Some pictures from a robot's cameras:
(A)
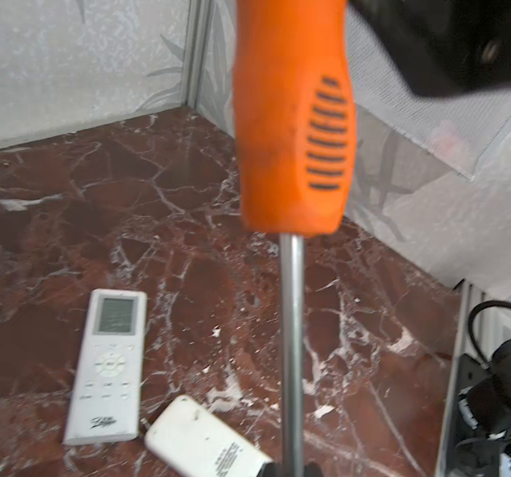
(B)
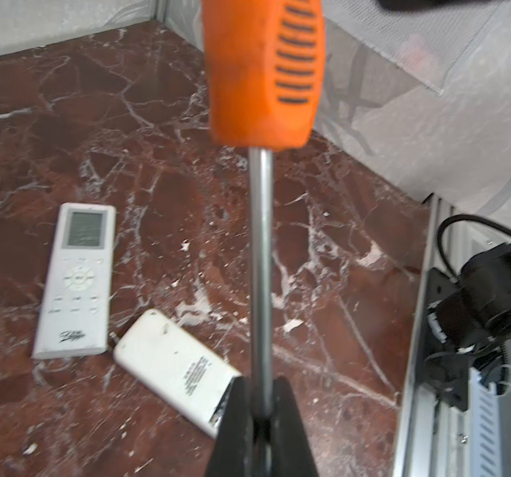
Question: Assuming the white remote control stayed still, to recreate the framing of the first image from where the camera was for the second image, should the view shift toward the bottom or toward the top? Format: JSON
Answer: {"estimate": "toward the top"}

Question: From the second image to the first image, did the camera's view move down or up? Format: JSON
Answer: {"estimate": "up"}

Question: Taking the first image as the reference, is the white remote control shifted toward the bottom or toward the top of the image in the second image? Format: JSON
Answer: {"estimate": "toward the top"}

